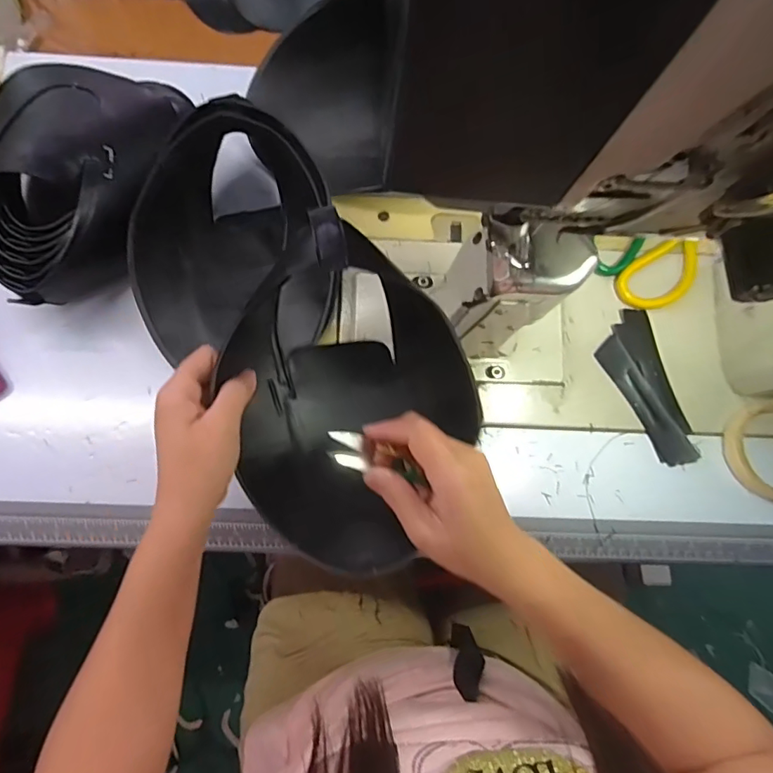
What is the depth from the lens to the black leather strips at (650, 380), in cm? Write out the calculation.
Opposite edges: (624, 309), (684, 464)
Actual size parallel to the image plane ≈ 15.1 cm
Size in the image = √((684 - 624)² + (464 - 309)²) = 166 px
Focal length ≈ 510 px
Depth = focal length · actual size / size in the image = 510 · 15.1 / 166 = 46.4 cm
